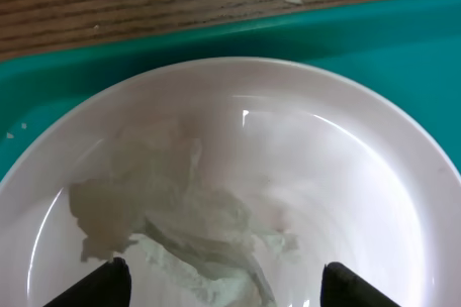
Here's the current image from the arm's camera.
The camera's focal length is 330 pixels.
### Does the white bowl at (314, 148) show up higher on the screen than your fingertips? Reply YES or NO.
YES

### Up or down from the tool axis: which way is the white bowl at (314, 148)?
up

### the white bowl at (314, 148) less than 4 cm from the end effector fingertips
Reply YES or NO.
NO

